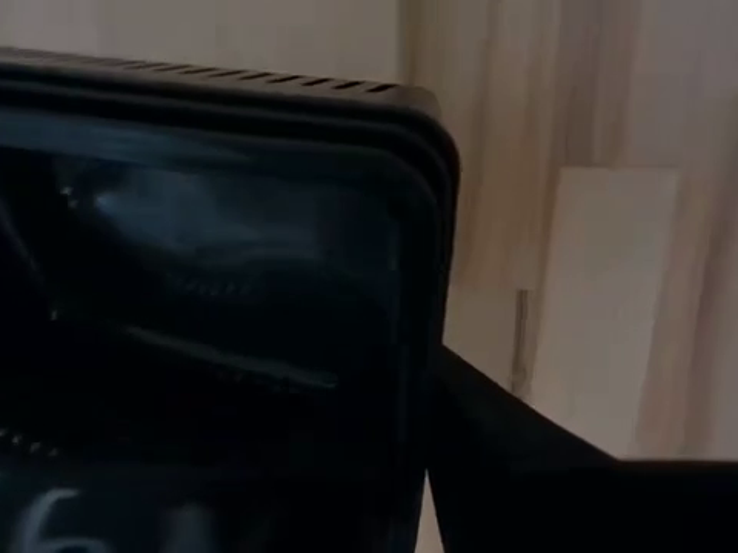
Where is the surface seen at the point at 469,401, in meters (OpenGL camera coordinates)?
(0.015, -0.019, -0.075)

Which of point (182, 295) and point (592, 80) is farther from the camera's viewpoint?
point (592, 80)

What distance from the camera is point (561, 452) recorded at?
60 millimetres

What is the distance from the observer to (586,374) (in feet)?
0.702

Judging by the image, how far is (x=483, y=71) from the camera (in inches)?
7.61

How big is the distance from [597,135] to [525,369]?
10.2 cm

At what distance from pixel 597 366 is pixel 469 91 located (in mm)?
126

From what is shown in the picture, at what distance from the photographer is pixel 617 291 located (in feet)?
0.655

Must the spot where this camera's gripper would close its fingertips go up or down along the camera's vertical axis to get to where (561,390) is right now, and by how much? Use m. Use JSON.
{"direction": "down", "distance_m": 0.031}

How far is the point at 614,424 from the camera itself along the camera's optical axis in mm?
216

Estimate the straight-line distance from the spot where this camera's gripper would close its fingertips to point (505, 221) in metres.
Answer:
0.116

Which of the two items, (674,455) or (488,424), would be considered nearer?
(488,424)

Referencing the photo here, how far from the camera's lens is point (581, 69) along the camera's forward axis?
0.182m

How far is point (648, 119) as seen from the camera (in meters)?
0.179

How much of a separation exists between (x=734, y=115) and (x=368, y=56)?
13.5 centimetres

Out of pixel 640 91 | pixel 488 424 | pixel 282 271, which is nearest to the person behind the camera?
pixel 488 424

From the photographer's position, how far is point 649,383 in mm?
206

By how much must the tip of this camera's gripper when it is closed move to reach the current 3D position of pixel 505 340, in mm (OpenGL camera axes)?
(51, -8, -113)

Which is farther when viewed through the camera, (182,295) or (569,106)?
(569,106)

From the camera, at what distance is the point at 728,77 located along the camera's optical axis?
16.7cm

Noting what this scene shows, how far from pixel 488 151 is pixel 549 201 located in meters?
0.032

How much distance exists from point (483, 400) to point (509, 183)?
14.4 cm

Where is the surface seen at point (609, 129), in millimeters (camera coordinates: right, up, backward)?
(89, 54, -184)

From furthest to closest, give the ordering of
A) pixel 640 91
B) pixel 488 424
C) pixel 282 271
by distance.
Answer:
1. pixel 640 91
2. pixel 282 271
3. pixel 488 424

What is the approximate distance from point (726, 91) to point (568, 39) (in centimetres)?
5.6

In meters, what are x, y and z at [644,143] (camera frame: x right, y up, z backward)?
(0.101, 0.049, -0.182)

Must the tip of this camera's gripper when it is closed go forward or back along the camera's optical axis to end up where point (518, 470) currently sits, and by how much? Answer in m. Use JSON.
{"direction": "back", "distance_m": 0.054}
